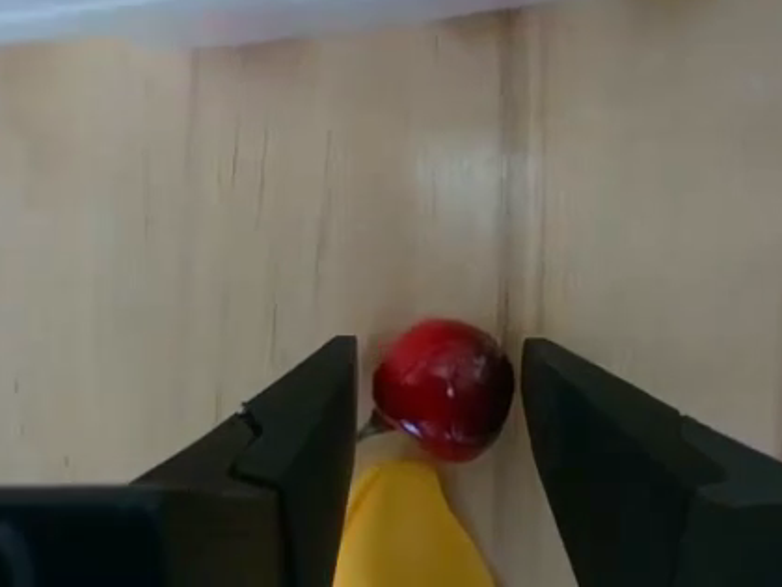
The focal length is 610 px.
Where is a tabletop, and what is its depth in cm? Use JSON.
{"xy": [66, 271], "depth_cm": 11.1}
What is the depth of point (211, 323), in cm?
11.1
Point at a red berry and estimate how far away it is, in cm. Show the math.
Position in the image: (442, 388)
Edge pixels: (382, 356), (506, 418)
Size in pixels = sqrt((506 - 382)^2 + (418 - 356)^2) = 139 px
Actual size ≈ 2.4 cm
Distance from the camera = focal length * actual size / size in pixels = 610 * 2.4 / 139 = 10.5 cm
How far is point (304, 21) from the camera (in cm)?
11.0
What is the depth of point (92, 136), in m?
0.110
